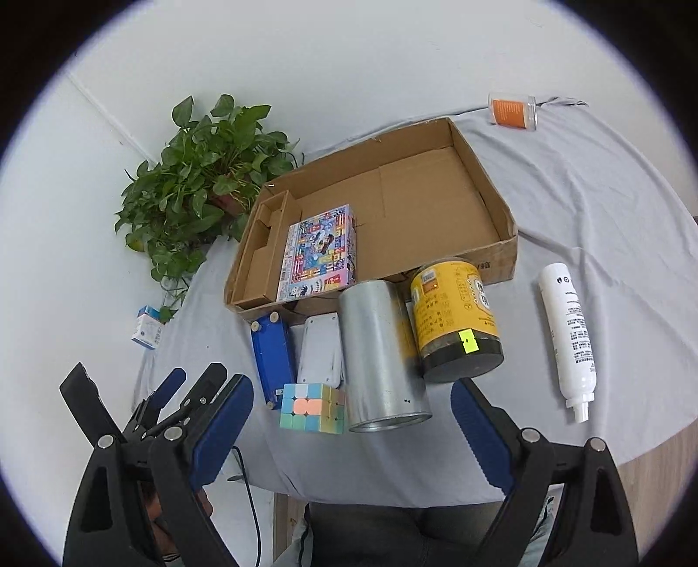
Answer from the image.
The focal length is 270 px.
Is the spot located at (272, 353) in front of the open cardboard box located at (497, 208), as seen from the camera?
nope
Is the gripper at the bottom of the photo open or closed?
The gripper is open.
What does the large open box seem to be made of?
Brown cardboard
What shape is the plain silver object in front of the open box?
A cylinder
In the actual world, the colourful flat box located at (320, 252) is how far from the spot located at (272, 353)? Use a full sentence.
The real-world distance between the colourful flat box located at (320, 252) and the spot located at (272, 353) is approximately 18.2 cm.
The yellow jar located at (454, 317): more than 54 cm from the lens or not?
nope
